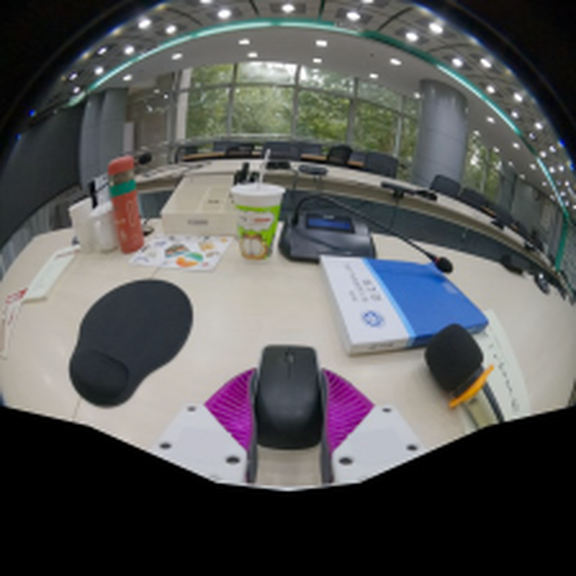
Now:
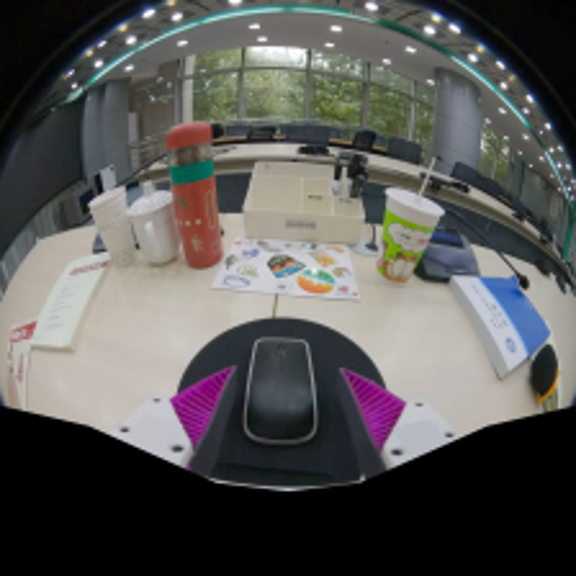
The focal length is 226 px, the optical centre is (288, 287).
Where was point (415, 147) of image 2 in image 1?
[391, 161]
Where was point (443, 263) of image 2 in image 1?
[315, 246]
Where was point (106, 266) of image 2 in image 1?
[77, 252]
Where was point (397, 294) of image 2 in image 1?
[250, 269]
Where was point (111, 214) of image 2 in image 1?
[81, 216]
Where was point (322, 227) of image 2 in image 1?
[212, 223]
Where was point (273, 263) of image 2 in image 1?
[169, 249]
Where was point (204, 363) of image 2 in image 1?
[103, 300]
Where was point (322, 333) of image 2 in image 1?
[165, 287]
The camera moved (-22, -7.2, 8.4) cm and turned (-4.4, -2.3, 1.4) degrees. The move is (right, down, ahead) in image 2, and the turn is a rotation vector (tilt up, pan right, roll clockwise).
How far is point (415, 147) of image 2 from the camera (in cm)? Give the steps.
Match in image 1: (391, 161)
Lens distortion: too large to triangulate
Depth: about 211.8 cm
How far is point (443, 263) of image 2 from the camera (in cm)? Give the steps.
Match in image 1: (315, 246)
Lens distortion: too large to triangulate
Depth: about 34.3 cm
